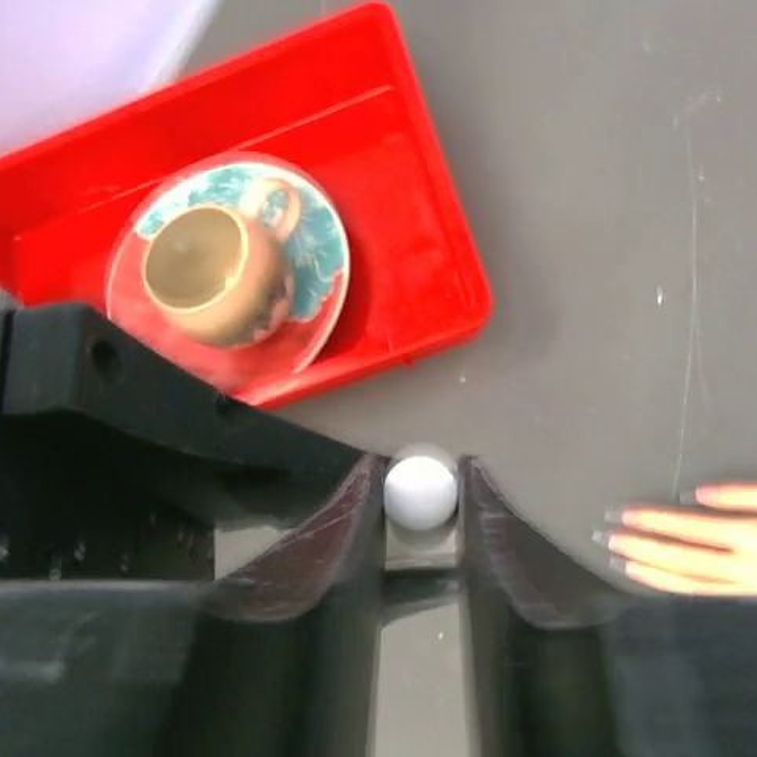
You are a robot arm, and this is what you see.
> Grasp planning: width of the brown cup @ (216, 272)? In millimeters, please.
The brown cup @ (216, 272): about 103mm.
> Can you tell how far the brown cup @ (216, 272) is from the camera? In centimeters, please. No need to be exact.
It's roughly 47cm from the lens.
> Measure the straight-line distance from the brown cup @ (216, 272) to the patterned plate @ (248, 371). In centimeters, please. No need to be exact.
About 8cm.
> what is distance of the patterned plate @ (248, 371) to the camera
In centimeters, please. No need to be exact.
It's about 50cm away.
